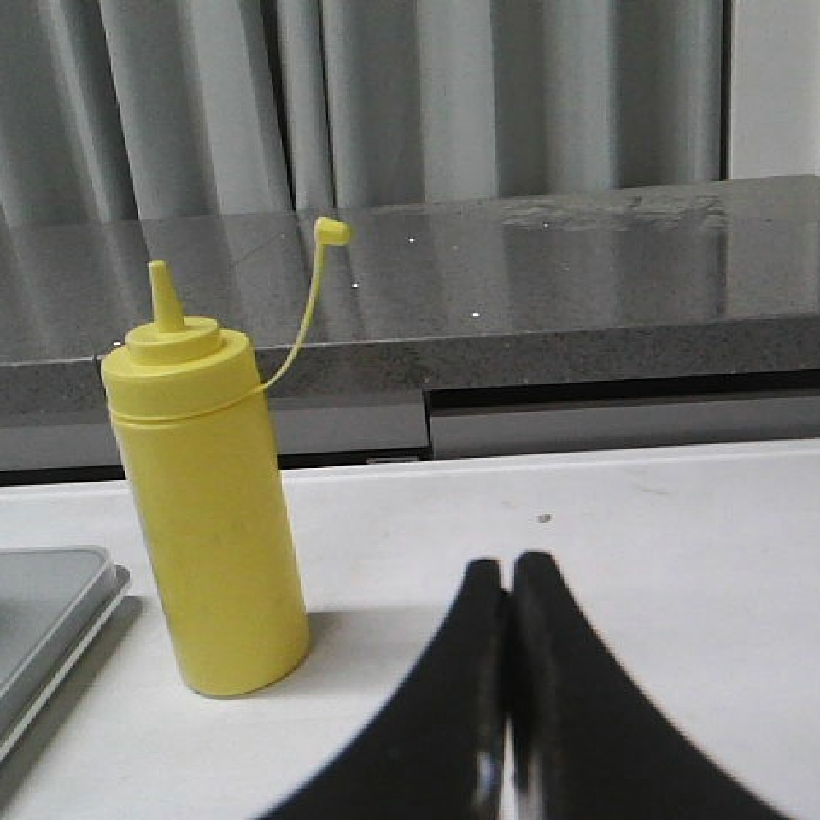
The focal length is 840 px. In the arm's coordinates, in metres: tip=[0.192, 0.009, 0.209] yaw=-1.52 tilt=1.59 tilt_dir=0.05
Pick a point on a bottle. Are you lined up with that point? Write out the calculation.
Bottle: at (181, 383)
Where the gripper would land if lowered vertically: below the picture
Error right in the picture ≈ -0.141 m
Error up in the picture ≈ 0.219 m
Picture right, in the arm's axes = (cos(yaw), sin(yaw)) = (cos(-1.52), sin(-1.52)) = (0.051, -0.999)
Picture up, in the arm's axes = (-sin(yaw), cos(yaw)) = (0.999, 0.051)
Move = error right * picture right + error up * picture up = -0.141 * (0.051, -0.999) + 0.219 * (0.999, 0.051) = (0.212, 0.152) m
Goal = tip + move = (0.192, 0.009) + (0.212, 0.152) = (0.404, 0.161) m
Length of the move = sqrt(0.212^2 + 0.152^2) = 0.261 m
Lined up (within 0.02 m)? 0.261 >= 0.02, so no
